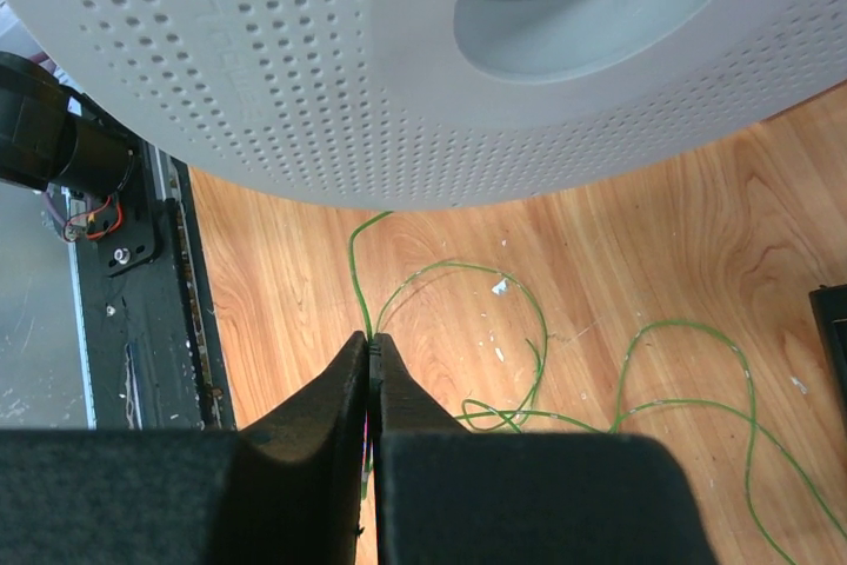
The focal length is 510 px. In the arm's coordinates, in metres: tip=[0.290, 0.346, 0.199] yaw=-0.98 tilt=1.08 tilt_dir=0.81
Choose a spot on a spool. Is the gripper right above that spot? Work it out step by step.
Spool: at (371, 94)
Where the gripper would land: (495, 357)
Gap right in the picture ≈ 0.019 m (measured in the arm's xy plane; from this camera angle, the point appears left of the landing spot)
Gap up in the picture ≈ 0.052 m
Picture right, in the arm's axes = (cos(yaw), sin(yaw)) = (cos(-0.98), sin(-0.98)) = (0.557, -0.830)
Picture up, in the arm's axes = (-sin(yaw), cos(yaw)) = (0.830, 0.557)
Move = gap right × picture right + gap up × picture up = 0.019 × (0.557, -0.830) + 0.052 × (0.830, 0.557) = (0.054, 0.013) m
Target = tip + move = (0.290, 0.346) + (0.054, 0.013) = (0.344, 0.359) m
Distance to move = √(0.054² + 0.013²) = 0.056 m
Lined up (within 0.02 m)? 0.056 ≥ 0.02, so no
